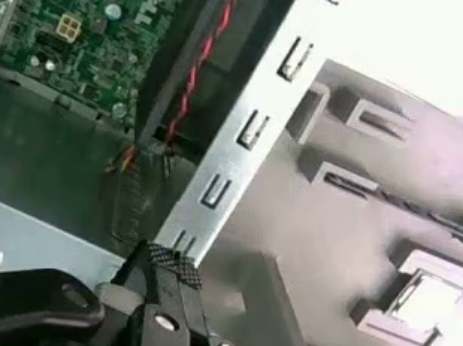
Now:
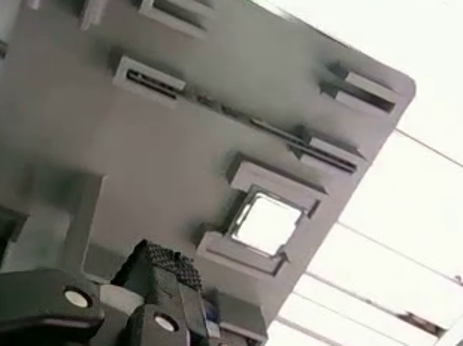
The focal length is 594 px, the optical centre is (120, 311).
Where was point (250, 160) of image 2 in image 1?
[419, 248]
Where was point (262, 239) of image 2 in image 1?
[420, 316]
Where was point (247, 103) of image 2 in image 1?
[426, 200]
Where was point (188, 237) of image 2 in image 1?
[347, 313]
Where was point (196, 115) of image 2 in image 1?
[378, 209]
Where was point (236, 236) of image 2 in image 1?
[396, 313]
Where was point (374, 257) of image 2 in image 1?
out of view
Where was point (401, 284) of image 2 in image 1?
out of view
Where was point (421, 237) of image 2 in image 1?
out of view
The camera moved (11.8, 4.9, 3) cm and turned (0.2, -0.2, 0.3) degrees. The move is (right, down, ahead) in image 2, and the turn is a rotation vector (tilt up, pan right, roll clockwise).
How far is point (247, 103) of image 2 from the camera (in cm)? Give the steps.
In image 1: (426, 200)
Lens distortion: small
Without the rotation = (426, 200) rotated by (-0.2, 0.2, -0.3) degrees = (428, 200)
Parallax in x = 428 - 247 = 181 px
Pixels from centre = 428 - 120 = 308 px
Depth = (focal length * move right - pixels from centre * move ahead) / parallax = (594 * 11.8 - 308 * 3) / 181 = (7009.2 - 924) / 181 = 6085.2 / 181 = 33.6 cm
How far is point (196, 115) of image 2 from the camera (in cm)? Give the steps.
In image 1: (378, 209)
Lens distortion: small
Without the rotation = (378, 209) rotated by (-0.2, 0.2, -0.3) degrees = (380, 210)
Parallax in x = 380 - 196 = 184 px
Pixels from centre = 380 - 120 = 260 px
Depth = (focal length * move right - pixels from centre * move ahead) / parallax = (594 * 11.8 - 260 * 3) / 184 = (7009.2 - 780) / 184 = 6229.2 / 184 = 33.9 cm
